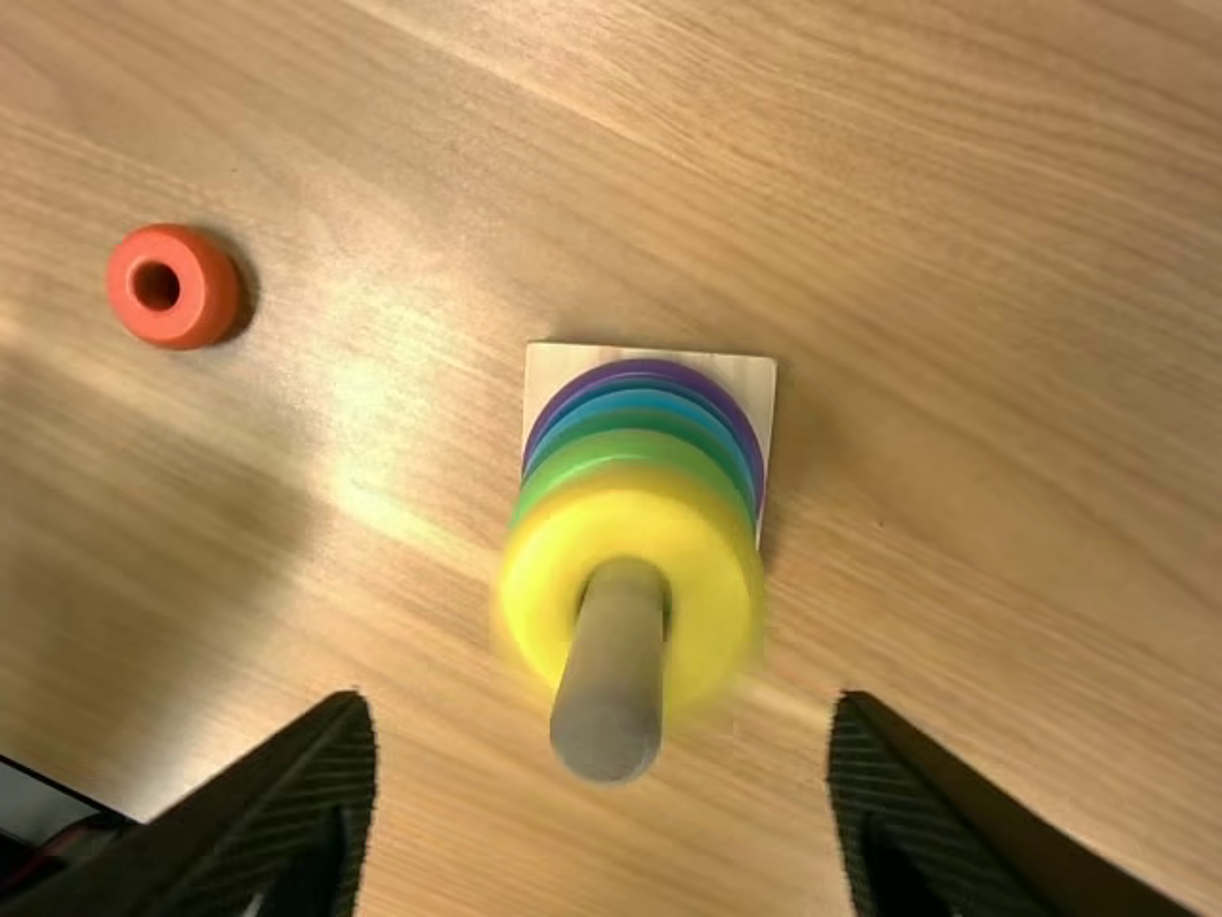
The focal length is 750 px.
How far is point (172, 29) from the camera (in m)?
0.255
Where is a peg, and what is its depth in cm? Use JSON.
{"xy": [617, 671], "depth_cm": 10.0}
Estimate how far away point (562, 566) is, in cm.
13.6
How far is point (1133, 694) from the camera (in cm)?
27.4
